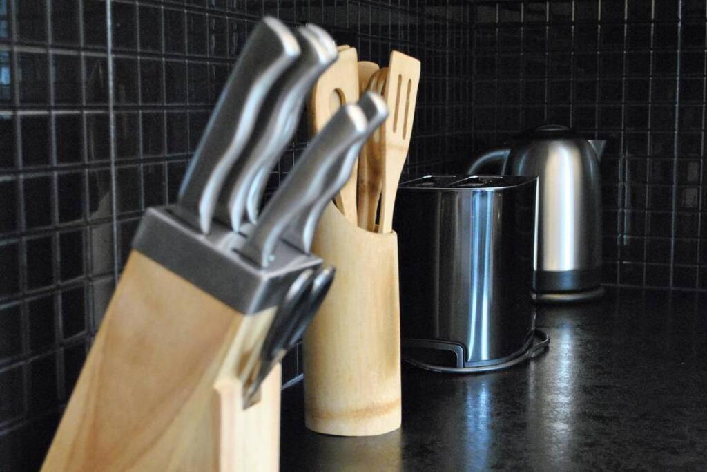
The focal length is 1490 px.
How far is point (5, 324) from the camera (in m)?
1.08
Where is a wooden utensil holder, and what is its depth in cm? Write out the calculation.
Location: (355, 333)
Edge pixels: (353, 435), (357, 227)
Size in pixels = √((357 - 353)² + (435 - 227)²) = 208 px
Physical size ≈ 18.2 cm
Distance = focal length · physical size / size in pixels = 1490 · 18.2 / 208 = 130.4 cm
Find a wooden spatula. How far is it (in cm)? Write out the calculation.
Location: (396, 128)
Edge pixels: (384, 232), (405, 55)
Size in pixels = √((405 - 384)² + (232 - 55)²) = 178 px
Physical size ≈ 15.8 cm
Distance = focal length · physical size / size in pixels = 1490 · 15.8 / 178 = 132.3 cm
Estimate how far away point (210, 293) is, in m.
0.99
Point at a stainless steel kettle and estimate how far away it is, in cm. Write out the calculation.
Location: (558, 206)
Edge pixels: (539, 127), (579, 300)
Size in pixels = √((579 - 539)² + (300 - 127)²) = 178 px
Physical size ≈ 21.9 cm
Distance = focal length · physical size / size in pixels = 1490 · 21.9 / 178 = 183.3 cm
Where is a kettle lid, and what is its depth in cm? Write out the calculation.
Location: (549, 132)
Edge pixels: (520, 133), (578, 135)
Size in pixels = √((578 - 520)² + (135 - 133)²) = 58 px
Physical size ≈ 7.3 cm
Distance = focal length · physical size / size in pixels = 1490 · 7.3 / 58 = 187.5 cm
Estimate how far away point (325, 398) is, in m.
1.32
